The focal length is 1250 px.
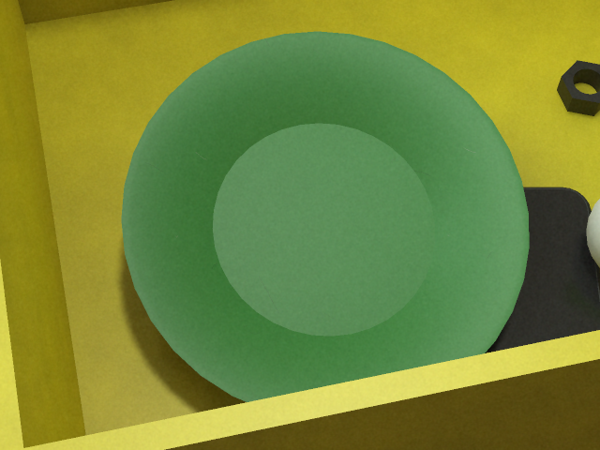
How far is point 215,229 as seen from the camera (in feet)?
1.519

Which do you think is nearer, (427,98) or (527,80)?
(427,98)

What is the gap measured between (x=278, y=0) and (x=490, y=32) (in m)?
0.092

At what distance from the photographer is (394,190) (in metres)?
0.475

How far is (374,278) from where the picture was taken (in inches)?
18.23

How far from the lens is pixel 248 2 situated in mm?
542

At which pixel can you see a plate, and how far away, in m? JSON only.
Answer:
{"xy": [322, 217], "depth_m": 0.469}

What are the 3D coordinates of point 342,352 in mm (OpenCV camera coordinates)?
(15, 46, 449)

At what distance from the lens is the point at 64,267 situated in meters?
0.480

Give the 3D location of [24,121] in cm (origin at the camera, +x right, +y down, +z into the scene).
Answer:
(-9.6, -3.6, 44.0)

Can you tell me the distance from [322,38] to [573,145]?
114 millimetres

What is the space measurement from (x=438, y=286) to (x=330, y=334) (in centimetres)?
4.4

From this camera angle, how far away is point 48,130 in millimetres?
509

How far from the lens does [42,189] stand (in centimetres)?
46.2

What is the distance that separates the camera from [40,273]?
0.392 meters

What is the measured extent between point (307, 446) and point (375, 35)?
0.276m

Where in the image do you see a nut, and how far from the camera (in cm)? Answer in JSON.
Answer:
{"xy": [588, 77], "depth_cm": 52.1}
